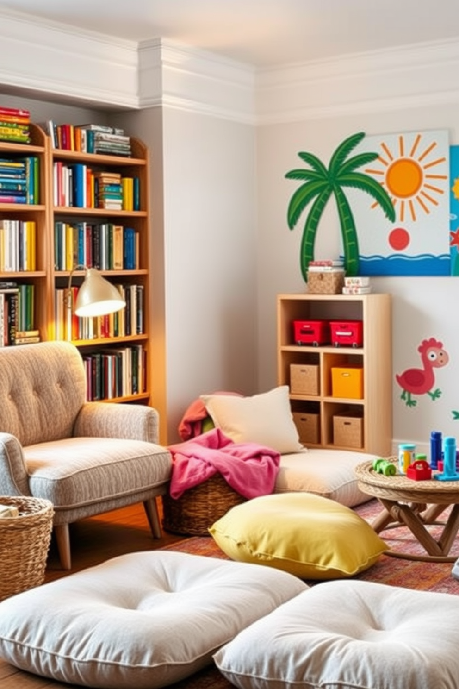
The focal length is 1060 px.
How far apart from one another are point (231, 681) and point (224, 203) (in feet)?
13.0

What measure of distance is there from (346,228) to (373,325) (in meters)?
0.69

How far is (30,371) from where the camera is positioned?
4.92 meters

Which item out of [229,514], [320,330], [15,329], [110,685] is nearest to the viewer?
[110,685]

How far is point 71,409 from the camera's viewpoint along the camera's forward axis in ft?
16.7

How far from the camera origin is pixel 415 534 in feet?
14.4

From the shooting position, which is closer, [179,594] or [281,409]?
[179,594]

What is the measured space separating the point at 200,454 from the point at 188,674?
195cm

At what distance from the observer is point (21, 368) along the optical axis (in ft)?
16.0

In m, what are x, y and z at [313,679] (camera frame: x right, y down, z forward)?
(0.22, 0.88, 2.78)

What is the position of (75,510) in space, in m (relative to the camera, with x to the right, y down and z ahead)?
(-0.63, 0.68, 4.33)

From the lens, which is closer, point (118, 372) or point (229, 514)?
point (229, 514)

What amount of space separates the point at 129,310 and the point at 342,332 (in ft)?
4.09

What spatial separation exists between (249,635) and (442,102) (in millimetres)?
3941

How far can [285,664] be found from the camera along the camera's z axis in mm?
2830

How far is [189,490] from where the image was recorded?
490cm

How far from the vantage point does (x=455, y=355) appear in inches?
240

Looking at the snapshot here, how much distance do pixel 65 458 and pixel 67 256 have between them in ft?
5.10

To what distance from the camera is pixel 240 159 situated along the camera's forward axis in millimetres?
6637

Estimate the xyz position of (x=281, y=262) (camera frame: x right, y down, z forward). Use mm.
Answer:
(331, -519, 6734)

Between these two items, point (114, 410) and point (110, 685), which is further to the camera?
point (114, 410)

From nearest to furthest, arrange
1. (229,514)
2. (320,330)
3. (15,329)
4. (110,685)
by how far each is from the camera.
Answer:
(110,685)
(229,514)
(15,329)
(320,330)

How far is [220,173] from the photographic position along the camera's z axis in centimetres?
645
